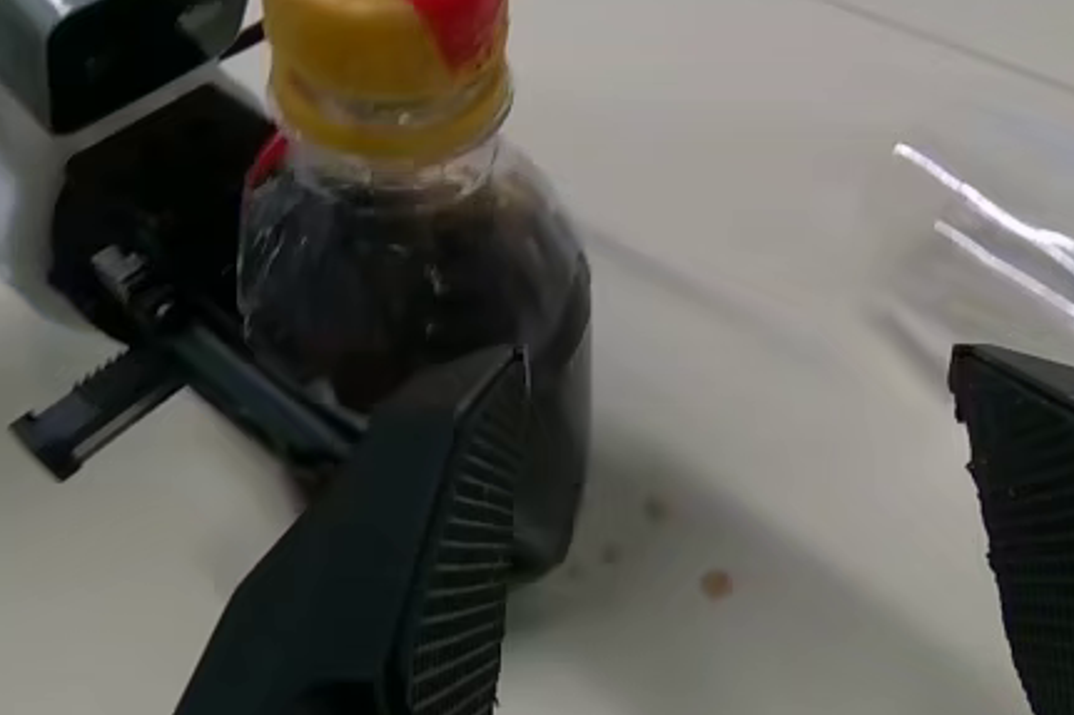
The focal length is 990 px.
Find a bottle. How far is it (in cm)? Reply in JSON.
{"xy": [407, 245], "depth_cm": 14.1}
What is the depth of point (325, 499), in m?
0.071
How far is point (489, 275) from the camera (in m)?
0.148
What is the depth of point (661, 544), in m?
0.239
